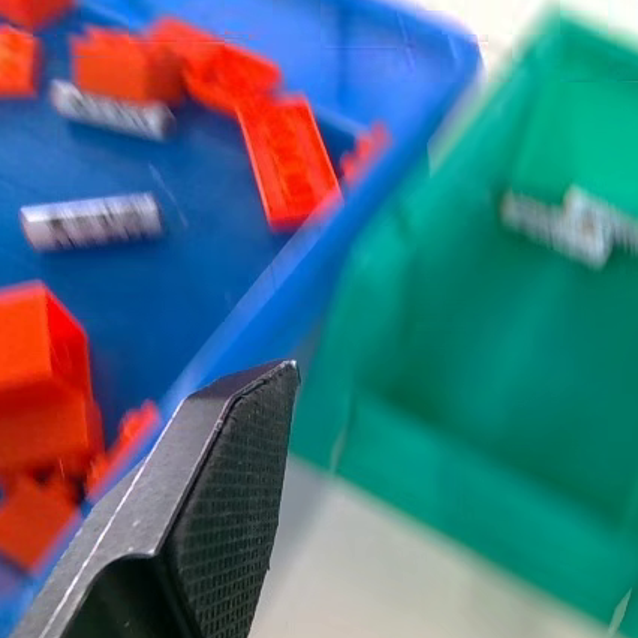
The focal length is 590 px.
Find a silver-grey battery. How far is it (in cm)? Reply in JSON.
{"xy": [119, 219], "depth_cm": 20.8}
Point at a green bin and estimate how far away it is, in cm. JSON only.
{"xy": [497, 387], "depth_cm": 21.1}
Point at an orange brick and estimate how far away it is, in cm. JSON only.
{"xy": [119, 65], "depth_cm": 22.8}
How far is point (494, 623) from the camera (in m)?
0.17
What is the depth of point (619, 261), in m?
0.25
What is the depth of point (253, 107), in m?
0.24
